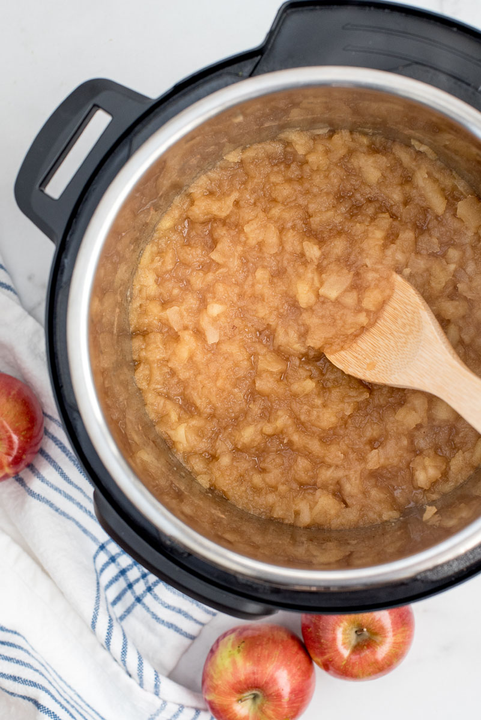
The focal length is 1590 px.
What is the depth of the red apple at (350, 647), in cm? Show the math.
Edges: (303, 642), (414, 632)
Actual size ≈ 6.1 cm
Size in the image = √((414 − 303)² + (642 − 632)²) = 111 px
Distance from the camera = focal length × actual size / size in the image = 1590 × 6.1 / 111 = 87.4 cm
